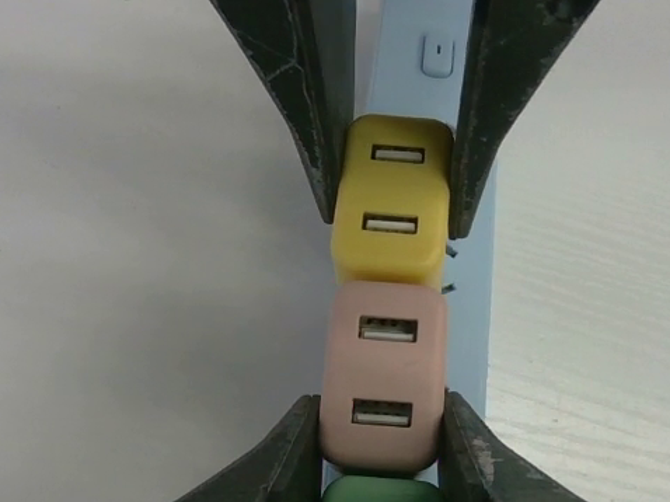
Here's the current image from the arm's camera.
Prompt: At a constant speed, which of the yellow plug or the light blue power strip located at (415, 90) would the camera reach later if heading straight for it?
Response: the light blue power strip

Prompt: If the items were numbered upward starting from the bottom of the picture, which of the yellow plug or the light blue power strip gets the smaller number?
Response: the yellow plug

